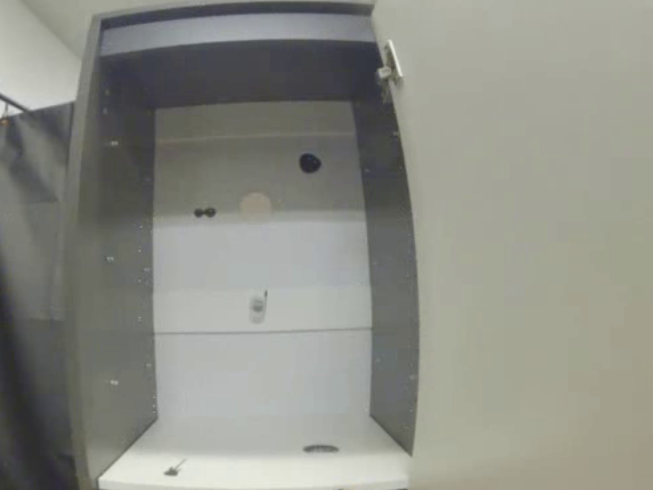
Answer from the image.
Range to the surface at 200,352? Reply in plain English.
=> Depth: 670 mm.
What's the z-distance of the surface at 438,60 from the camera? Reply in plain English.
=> It's roughly 368 mm from the lens.
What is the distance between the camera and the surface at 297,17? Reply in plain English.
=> It's about 531 mm away.
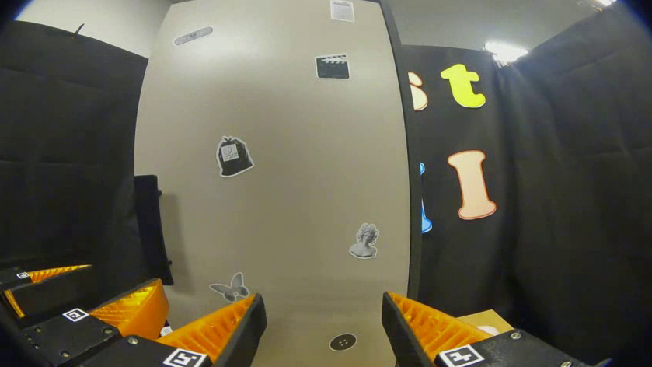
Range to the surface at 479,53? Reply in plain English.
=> Depth: 960 mm.
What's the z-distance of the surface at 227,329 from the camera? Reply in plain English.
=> It's roughly 97 mm from the lens.
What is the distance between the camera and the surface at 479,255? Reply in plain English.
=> It's about 758 mm away.
